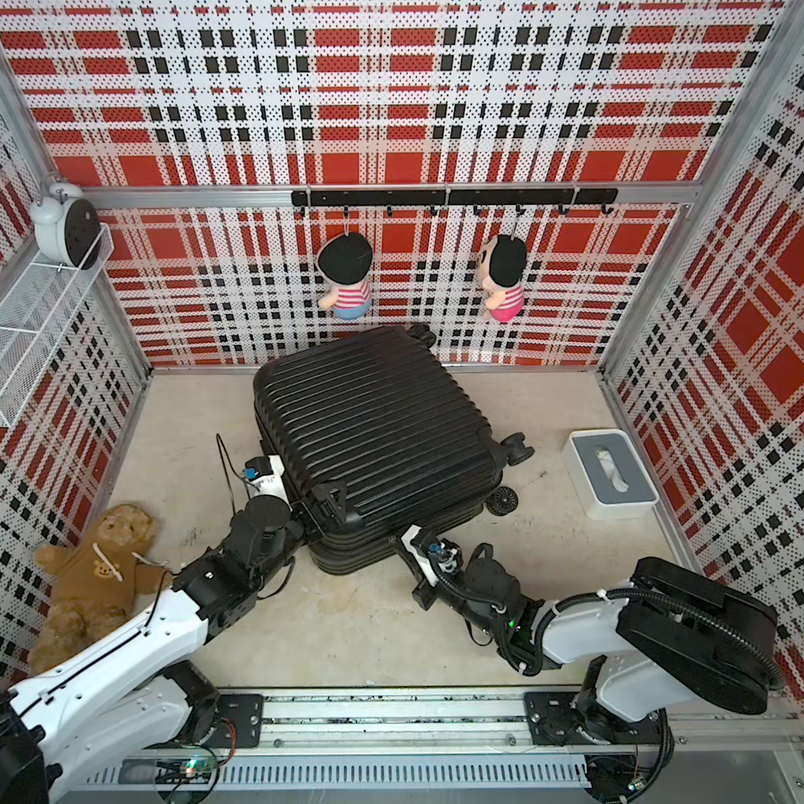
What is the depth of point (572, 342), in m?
1.231
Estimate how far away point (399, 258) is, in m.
1.061
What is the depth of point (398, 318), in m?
1.194
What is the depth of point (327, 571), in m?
0.875
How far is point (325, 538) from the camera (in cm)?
69.3
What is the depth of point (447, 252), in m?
1.047
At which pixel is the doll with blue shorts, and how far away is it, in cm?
(343, 258), 93.9 cm
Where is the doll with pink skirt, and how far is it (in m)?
(504, 260), 0.976 m
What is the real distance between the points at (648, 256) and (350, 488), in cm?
82.3
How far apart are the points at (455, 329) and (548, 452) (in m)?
0.376
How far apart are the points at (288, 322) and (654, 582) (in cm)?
92.4
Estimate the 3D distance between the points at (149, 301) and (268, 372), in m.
0.407
